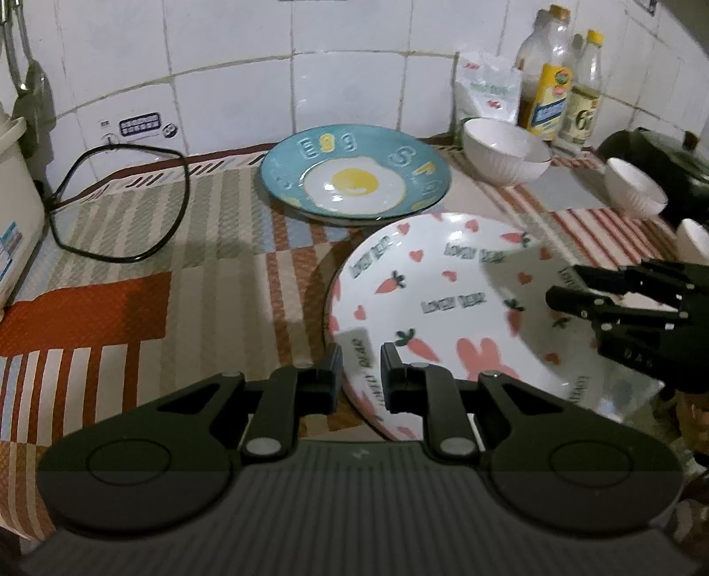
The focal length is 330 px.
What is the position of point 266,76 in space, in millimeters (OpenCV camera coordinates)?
(-113, -244, 350)

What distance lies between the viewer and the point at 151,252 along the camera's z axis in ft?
0.90

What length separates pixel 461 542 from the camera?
0.114ft

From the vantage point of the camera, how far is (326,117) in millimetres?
415

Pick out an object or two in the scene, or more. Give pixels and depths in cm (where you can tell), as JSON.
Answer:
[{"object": "carrot plate", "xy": [448, 310], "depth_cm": 22.6}, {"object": "striped cloth", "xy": [132, 275], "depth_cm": 25.7}, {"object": "dark pot", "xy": [655, 150]}]

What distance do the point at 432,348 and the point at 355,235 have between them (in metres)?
0.14

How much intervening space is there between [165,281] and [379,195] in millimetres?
226

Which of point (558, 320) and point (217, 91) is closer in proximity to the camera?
point (558, 320)

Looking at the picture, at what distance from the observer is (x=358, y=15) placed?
0.32 m

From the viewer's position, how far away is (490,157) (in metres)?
0.34

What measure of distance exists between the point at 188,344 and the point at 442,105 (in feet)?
1.49

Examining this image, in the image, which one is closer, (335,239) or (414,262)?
(414,262)

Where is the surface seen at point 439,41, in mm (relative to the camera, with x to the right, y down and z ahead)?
(113, -316, 362)

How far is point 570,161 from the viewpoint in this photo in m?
0.48

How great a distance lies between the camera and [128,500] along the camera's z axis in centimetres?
3.7

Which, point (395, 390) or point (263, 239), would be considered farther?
point (263, 239)

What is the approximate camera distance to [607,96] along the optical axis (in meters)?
0.46

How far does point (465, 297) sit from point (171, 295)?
23.6cm
